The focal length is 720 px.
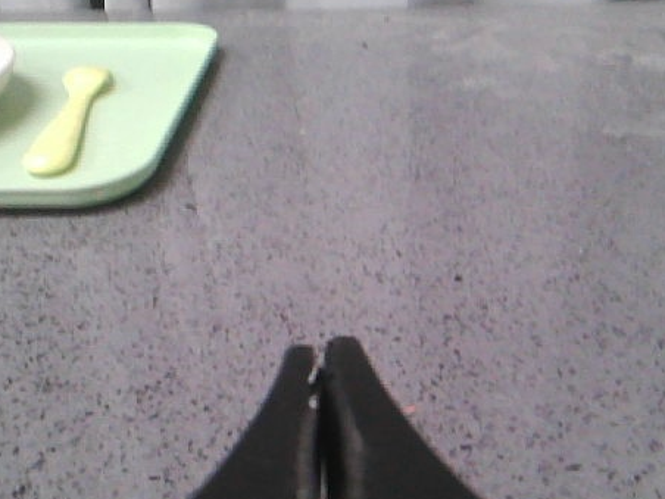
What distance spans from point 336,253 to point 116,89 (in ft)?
0.780

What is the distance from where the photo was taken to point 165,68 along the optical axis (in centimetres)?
48.5

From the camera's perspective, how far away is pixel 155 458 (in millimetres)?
202

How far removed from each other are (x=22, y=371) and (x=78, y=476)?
5.1 centimetres

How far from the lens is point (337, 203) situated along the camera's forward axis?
32.3cm

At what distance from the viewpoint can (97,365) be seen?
0.234m

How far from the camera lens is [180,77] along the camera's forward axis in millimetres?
469

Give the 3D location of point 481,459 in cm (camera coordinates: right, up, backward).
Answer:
(4.0, -5.6, -20.1)

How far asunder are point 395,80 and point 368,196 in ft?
0.538

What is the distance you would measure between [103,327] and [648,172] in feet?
0.834

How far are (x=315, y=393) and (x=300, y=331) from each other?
152mm

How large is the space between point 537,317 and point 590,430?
0.051 m

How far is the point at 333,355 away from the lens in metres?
0.108

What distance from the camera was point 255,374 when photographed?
0.230 m

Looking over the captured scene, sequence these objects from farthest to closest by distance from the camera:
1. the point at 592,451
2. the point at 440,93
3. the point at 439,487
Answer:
the point at 440,93, the point at 592,451, the point at 439,487

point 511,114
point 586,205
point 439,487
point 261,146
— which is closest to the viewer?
point 439,487

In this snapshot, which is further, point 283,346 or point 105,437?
point 283,346

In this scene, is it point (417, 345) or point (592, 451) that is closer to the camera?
point (592, 451)

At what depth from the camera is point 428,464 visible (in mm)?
80

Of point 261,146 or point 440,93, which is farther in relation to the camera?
point 440,93

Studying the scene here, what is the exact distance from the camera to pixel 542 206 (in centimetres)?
31.9

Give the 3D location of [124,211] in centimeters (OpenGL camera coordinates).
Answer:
(-9.2, 1.7, -31.9)

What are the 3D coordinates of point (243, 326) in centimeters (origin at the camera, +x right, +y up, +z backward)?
(-3.0, -2.6, -25.0)
